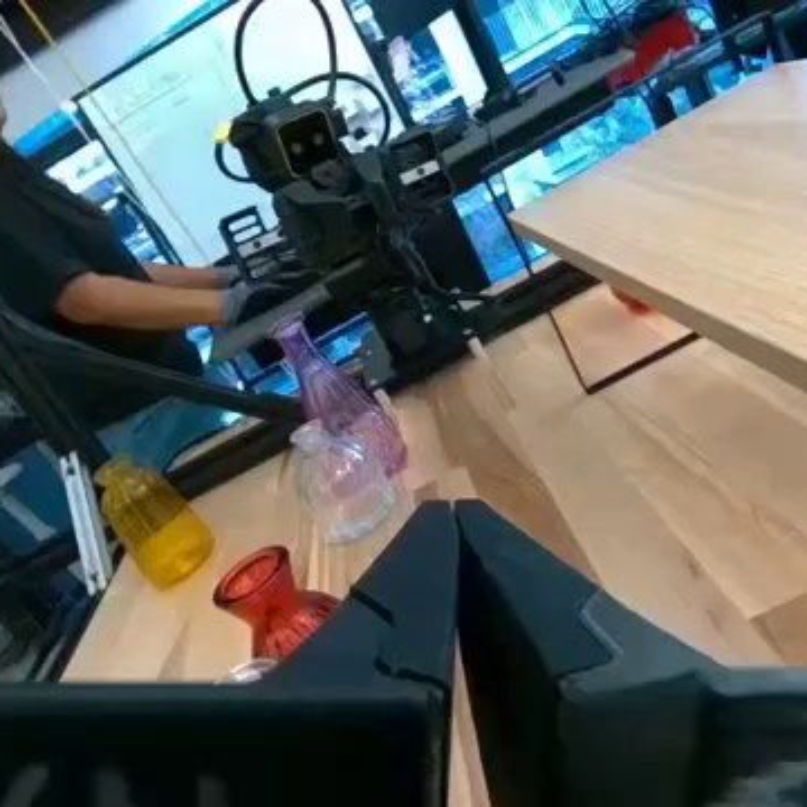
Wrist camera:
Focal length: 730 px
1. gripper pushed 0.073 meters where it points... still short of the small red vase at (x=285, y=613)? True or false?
true
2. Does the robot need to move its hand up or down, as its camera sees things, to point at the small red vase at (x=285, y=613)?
Go down to aim at the small red vase at (x=285, y=613).
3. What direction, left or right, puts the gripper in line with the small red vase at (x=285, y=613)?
Pretty sure it's left.
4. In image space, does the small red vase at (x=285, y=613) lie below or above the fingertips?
The small red vase at (x=285, y=613) appears below the fingertips in the frame.
